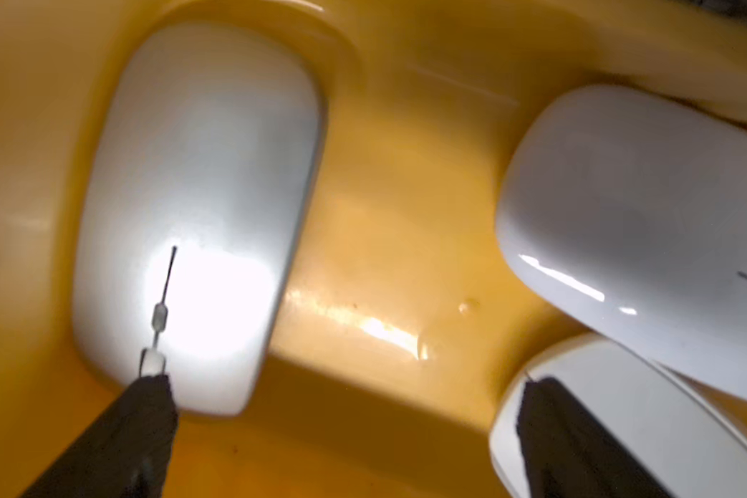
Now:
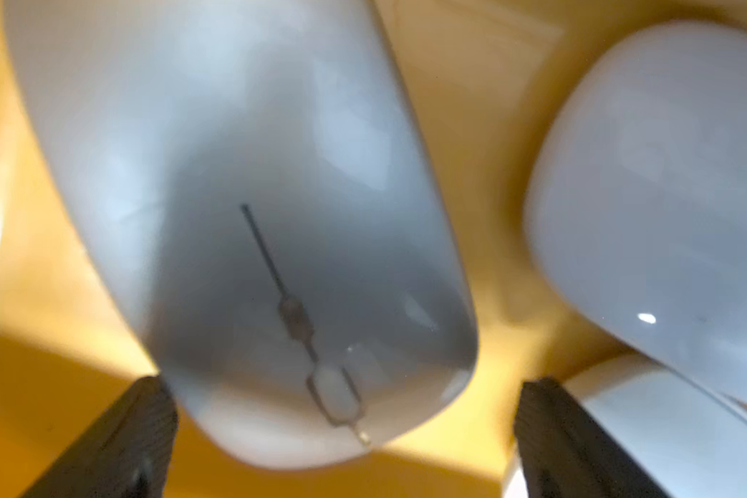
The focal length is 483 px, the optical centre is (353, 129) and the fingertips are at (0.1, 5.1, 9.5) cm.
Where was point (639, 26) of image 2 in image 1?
[573, 87]
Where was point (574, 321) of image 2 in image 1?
[543, 305]
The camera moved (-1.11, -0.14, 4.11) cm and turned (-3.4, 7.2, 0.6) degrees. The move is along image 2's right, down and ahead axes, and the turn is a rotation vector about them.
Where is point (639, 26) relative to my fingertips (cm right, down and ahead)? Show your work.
Same point in image 1: (573, 87)
Lens distortion: small
Without the rotation = (573, 87) rotated by (3.4, -7.2, -0.6) degrees = (504, 59)
Parallax in x = 504 - 639 = -135 px
Pixels from centre = 504 - 353 = 151 px
Depth = (focal length * move right - pixels from centre * move ahead) / parallax = (483 * (-1.11) - 151 * 4.11) / (-135) = (-536.13 - 620.61) / (-135) = -1156.74 / (-135) = 8.6 cm
Right of the camera = (x - centre x) * depth / focal length = (639 - 353) * 8.6 / 483 = 5.1 cm
Down from the camera = (y - centre y) * depth / focal length = (26 - 129) * 8.6 / 483 = -1.8 cm
Offset = (right, down, depth) - fingertips = (5.1, -1.8, 8.6) - (0.1, 5.1, 9.5) = (5.0, -6.9, -0.9) cm
Between the fingers? no
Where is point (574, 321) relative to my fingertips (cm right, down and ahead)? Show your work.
Same point in image 1: (543, 305)
Lens distortion: small
Without the rotation = (543, 305) rotated by (3.4, -7.2, -0.6) degrees = (475, 265)
Parallax in x = 475 - 574 = -99 px
Pixels from centre = 475 - 353 = 122 px
Depth = (focal length * move right - pixels from centre * move ahead) / parallax = (483 * (-1.11) - 122 * 4.11) / (-99) = (-536.13 - 501.42) / (-99) = -1037.55 / (-99) = 10.5 cm
Right of the camera ~ 4.8 cm
Down from the camera ~ 3.9 cm
Offset = (right, down, depth) - fingertips = (4.8, 3.9, 10.5) - (0.1, 5.1, 9.5) = (4.7, -1.2, 1.0) cm
Between the fingers? maybe
